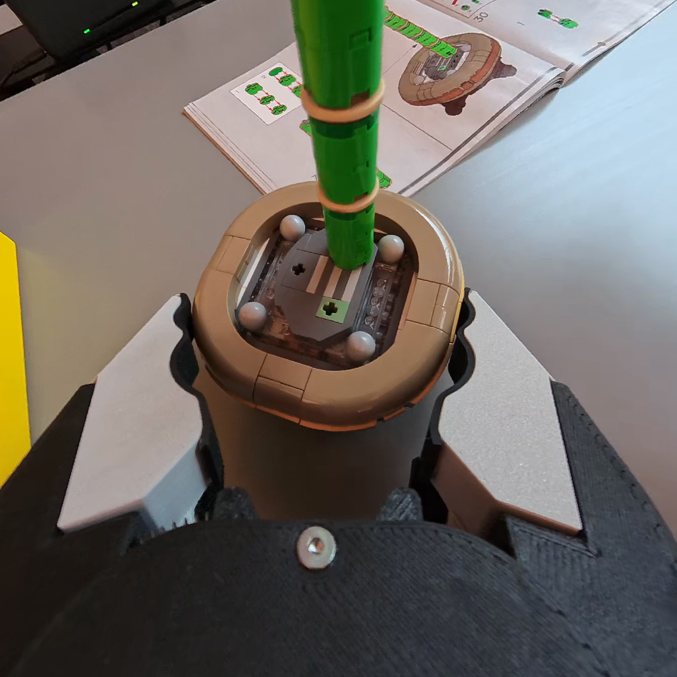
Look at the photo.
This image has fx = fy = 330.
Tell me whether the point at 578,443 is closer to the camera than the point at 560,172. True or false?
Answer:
True
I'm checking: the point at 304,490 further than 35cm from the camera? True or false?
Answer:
False
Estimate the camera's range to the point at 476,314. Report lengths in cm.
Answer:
About 11.2cm
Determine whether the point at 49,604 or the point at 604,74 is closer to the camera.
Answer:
The point at 49,604
